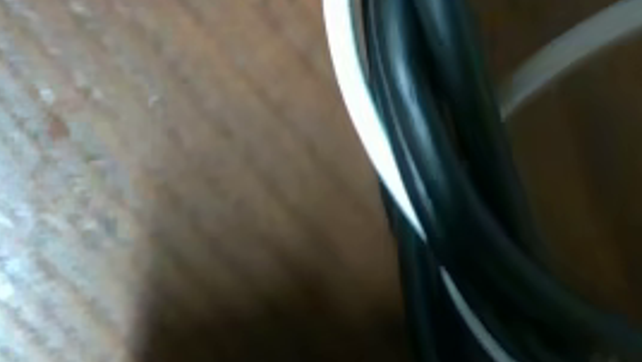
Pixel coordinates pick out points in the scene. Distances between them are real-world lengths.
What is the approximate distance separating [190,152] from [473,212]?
3.5 centimetres

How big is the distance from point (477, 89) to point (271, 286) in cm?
3.6

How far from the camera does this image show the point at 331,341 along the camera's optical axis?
3.95 inches

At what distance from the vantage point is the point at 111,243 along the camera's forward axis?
9.4 centimetres

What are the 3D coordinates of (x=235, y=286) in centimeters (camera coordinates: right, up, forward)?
(-1.1, -1.3, 9.7)

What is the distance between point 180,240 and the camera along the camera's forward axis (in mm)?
96

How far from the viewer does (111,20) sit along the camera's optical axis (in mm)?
92

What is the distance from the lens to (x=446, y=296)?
0.300 feet

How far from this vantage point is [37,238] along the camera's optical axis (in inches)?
3.66

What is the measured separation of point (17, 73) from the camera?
0.091 meters

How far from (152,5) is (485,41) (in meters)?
0.041

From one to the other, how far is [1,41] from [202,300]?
0.039 meters

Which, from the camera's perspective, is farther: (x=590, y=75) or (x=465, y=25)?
(x=590, y=75)

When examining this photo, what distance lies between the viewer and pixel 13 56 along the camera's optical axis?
0.296 feet

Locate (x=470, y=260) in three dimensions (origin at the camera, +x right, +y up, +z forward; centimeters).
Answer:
(1.7, -0.9, 8.7)

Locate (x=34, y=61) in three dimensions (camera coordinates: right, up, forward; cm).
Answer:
(-3.3, 1.4, 9.1)

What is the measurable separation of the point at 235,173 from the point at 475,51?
3.3cm

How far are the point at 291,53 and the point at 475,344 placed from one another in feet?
0.136

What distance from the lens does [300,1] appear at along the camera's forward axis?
9.5 centimetres
